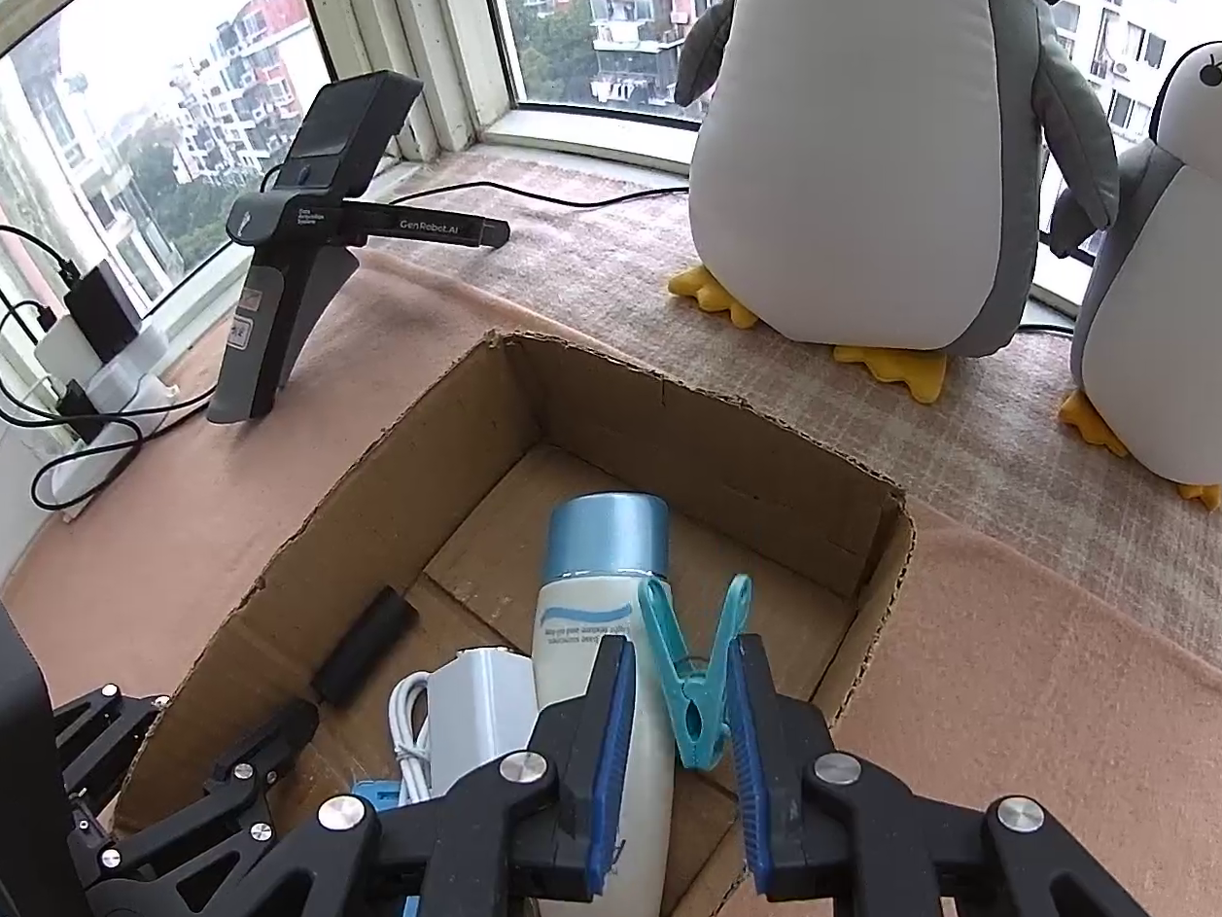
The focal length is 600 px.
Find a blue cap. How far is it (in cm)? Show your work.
Position in the image: (598, 531)
Opposite edges: (548, 540), (668, 534)
Span in pixels = sqrt((668 - 548)**2 + (540 - 534)**2) = 120 px
Real span ~ 4.0 cm
Distance = focal length * real span / span in pixels = 600 * 4.0 / 120 = 20.0 cm
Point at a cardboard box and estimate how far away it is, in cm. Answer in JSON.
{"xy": [446, 505], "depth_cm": 23.0}
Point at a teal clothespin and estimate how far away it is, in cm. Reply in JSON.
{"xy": [695, 694], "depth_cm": 16.6}
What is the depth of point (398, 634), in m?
0.212
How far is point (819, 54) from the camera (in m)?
0.180
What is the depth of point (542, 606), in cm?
18.6
